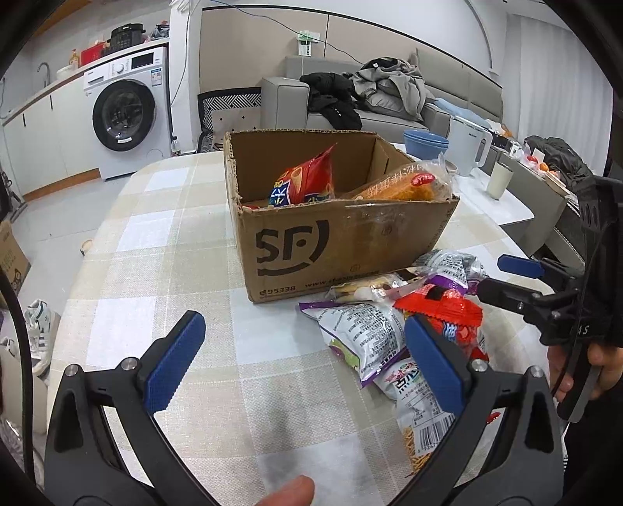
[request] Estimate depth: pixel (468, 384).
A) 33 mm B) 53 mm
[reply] B)
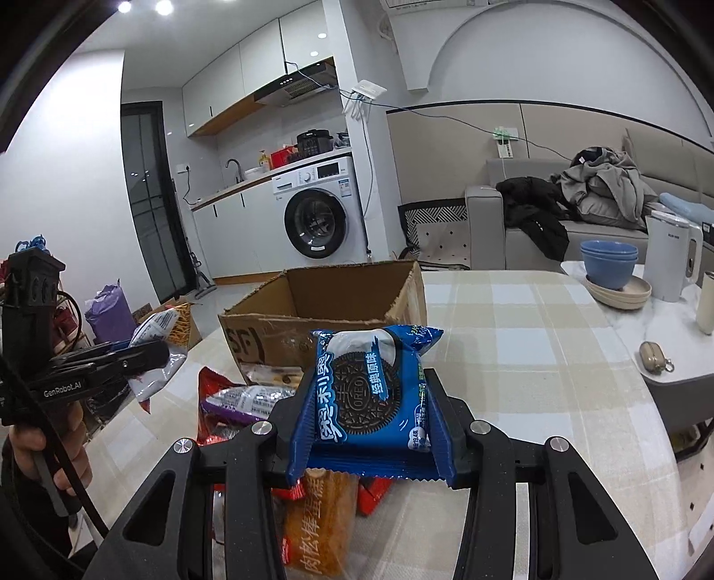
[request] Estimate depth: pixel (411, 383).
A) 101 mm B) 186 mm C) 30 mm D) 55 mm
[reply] A)
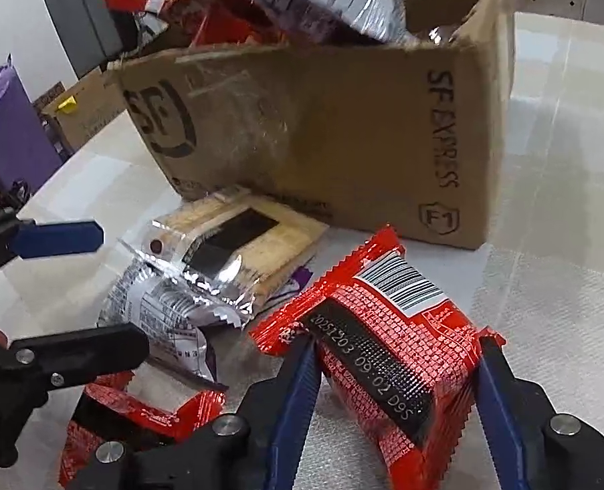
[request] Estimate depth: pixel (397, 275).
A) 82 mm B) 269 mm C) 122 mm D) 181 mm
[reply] C)
